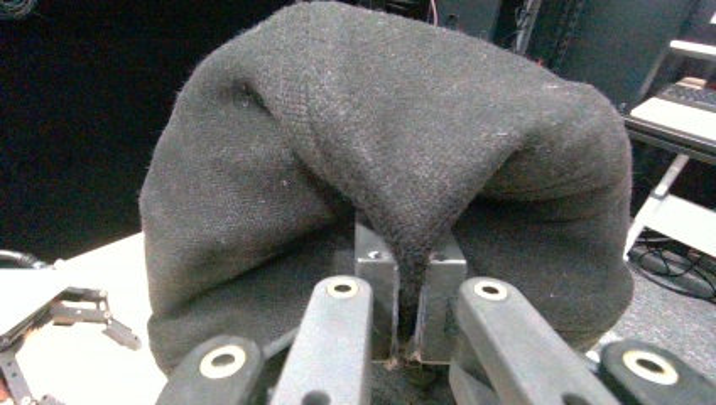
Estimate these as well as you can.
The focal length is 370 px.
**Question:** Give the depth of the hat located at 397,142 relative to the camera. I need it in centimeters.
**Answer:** 8 centimeters

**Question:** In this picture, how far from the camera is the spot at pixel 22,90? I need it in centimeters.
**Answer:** 88 centimeters

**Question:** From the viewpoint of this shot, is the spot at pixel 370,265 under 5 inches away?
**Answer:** Yes

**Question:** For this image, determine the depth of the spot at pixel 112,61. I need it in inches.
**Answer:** 39 inches

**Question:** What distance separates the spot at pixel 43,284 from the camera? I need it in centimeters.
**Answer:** 31 centimeters

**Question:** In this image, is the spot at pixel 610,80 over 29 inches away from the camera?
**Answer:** Yes

